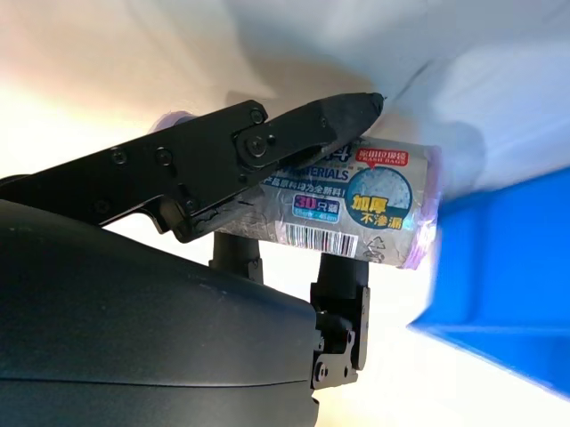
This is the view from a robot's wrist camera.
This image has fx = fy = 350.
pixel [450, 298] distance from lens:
163 mm
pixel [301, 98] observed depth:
154 mm
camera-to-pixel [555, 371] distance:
206 mm
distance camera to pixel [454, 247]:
178 mm
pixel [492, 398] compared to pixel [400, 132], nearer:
Pixel [400, 132]
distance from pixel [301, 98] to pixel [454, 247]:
107 mm
